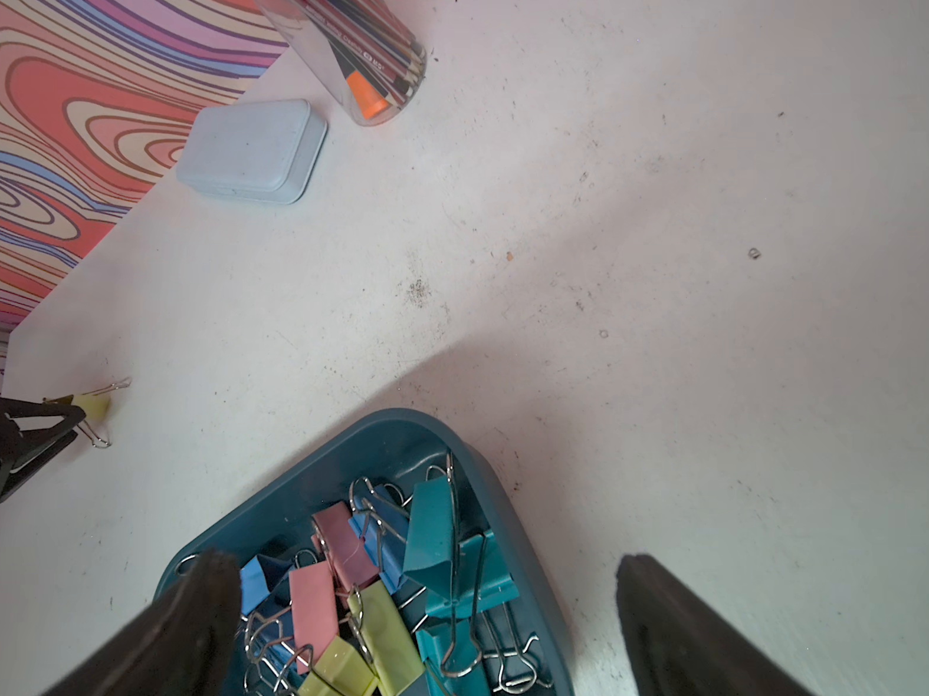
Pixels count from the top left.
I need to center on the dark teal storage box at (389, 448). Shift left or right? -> left
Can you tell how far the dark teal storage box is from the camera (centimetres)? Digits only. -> 23.4
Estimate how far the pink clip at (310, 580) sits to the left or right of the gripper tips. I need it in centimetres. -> left by 8.1
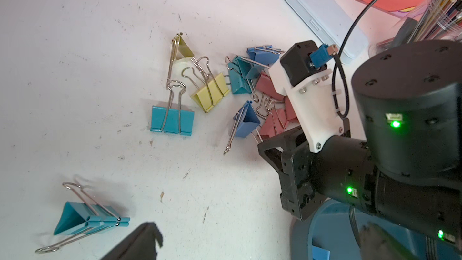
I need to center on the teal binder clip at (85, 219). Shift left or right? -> left
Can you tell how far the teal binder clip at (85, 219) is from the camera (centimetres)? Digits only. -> 18.8
